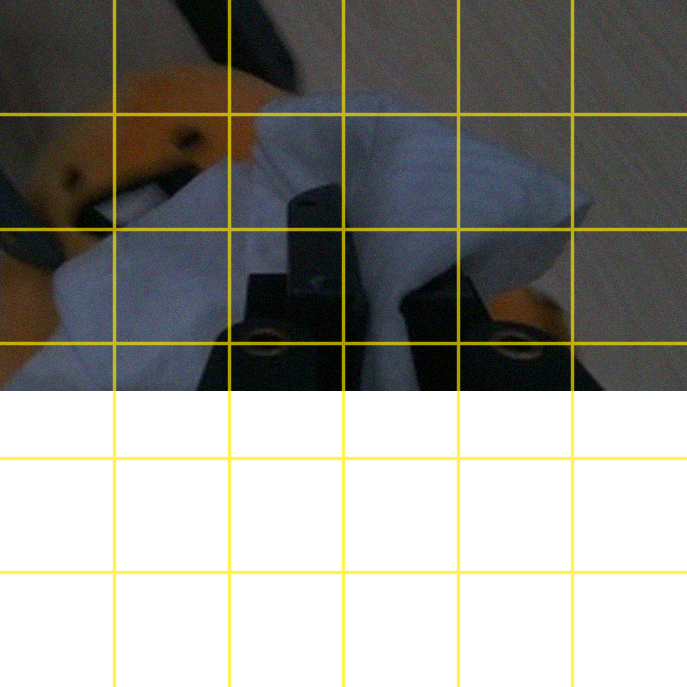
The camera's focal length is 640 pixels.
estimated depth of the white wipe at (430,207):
9.2 cm
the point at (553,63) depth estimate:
29.8 cm
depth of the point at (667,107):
30.1 cm
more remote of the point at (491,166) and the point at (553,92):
the point at (553,92)
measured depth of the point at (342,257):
8.3 cm
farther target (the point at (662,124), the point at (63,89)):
the point at (662,124)
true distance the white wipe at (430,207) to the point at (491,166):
1.3 cm
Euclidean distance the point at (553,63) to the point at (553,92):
1.9 cm
